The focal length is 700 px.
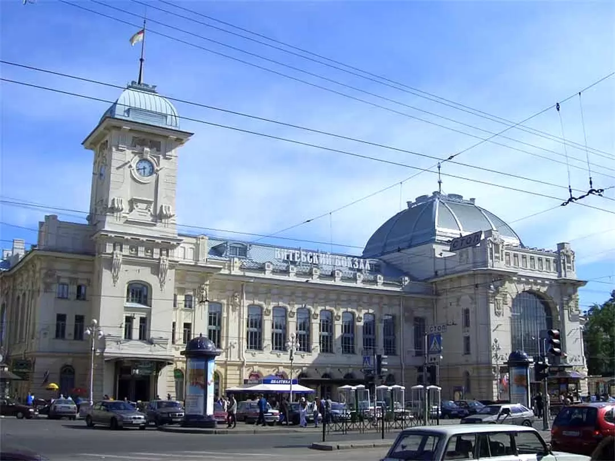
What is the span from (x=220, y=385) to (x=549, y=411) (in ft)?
88.4

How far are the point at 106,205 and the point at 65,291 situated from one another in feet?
24.1

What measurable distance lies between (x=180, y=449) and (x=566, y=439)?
12.7m

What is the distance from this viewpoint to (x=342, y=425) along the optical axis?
116 feet

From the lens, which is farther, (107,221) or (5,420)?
(107,221)

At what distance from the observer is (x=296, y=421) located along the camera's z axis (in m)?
42.8

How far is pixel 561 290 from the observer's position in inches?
2953

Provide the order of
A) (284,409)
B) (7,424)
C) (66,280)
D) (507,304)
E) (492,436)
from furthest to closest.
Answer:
(507,304), (66,280), (284,409), (7,424), (492,436)

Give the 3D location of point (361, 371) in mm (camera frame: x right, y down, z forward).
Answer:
(5182, 13628, 67562)

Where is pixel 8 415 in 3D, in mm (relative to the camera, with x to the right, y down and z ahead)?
(-18972, 11774, 44562)

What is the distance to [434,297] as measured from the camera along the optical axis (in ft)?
243

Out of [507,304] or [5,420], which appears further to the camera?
[507,304]

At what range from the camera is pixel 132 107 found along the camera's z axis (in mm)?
57625

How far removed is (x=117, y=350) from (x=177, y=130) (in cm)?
1877

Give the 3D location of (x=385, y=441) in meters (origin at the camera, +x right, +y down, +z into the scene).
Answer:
(3.09, 8.40, 27.92)

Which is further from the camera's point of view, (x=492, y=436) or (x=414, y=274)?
(x=414, y=274)

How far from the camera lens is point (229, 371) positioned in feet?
200

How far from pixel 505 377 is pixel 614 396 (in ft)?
34.6

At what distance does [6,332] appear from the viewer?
62750 mm

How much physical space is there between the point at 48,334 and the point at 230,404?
20.4 m

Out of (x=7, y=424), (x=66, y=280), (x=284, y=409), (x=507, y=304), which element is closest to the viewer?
(x=7, y=424)

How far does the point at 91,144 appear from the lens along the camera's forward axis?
61.2 m

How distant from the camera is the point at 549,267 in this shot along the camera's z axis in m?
75.3
